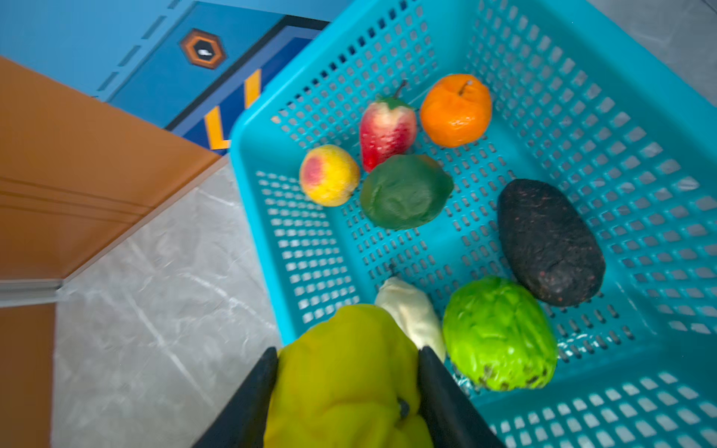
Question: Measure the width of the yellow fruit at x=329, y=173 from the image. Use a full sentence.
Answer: To fit around the yellow fruit at x=329, y=173, the fingers should spread 6.0 centimetres.

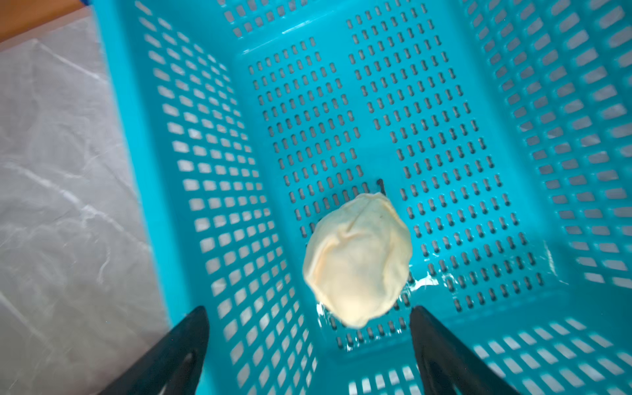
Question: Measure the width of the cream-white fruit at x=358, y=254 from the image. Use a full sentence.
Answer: To fit around the cream-white fruit at x=358, y=254, the fingers should spread 7.0 centimetres.

